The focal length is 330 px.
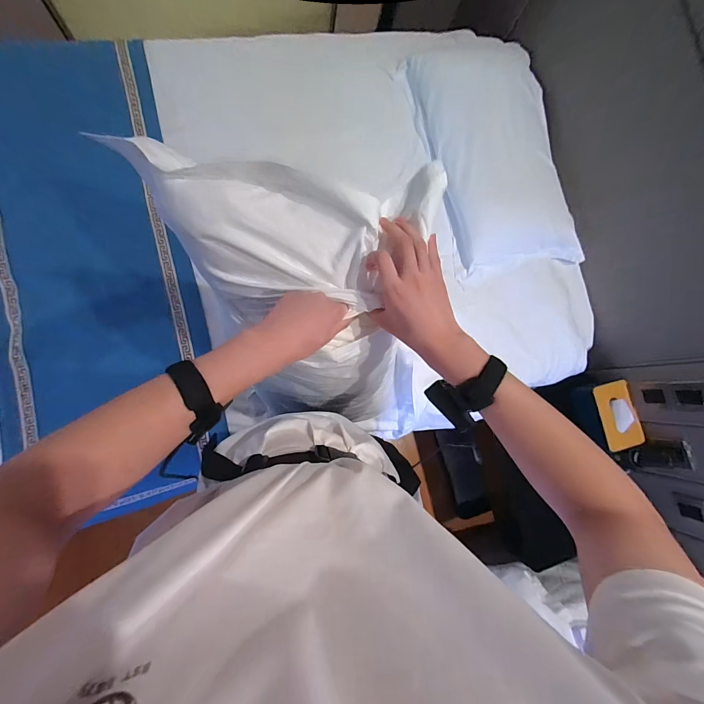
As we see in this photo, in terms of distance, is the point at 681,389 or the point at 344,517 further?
the point at 681,389

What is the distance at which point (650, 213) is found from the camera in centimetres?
100.0

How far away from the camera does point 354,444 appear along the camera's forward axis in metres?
0.44

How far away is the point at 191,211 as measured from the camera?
390mm

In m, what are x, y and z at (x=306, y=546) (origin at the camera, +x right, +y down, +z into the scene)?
(-0.035, 0.150, 0.257)

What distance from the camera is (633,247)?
1083 millimetres

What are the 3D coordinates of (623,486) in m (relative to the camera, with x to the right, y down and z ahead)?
(0.259, 0.128, 0.318)

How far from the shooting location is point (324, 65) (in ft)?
3.54

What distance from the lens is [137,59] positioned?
0.91 m

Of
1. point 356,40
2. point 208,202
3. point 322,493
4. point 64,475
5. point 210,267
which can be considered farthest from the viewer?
point 356,40

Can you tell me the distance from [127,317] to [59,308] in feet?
0.47

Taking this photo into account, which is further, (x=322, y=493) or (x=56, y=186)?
(x=56, y=186)

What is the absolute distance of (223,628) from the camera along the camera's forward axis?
0.19 metres

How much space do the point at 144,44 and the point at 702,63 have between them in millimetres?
1433

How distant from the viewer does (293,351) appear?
0.38 meters

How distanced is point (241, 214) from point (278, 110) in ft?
2.96

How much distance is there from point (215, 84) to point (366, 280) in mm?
1011

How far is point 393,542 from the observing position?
10.43 inches

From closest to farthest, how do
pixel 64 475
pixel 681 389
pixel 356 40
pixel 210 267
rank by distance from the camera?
pixel 64 475, pixel 210 267, pixel 681 389, pixel 356 40

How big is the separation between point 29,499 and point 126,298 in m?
0.75

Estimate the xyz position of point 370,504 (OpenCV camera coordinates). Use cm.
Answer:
(1.7, 13.9, 30.4)

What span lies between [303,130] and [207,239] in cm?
88.1
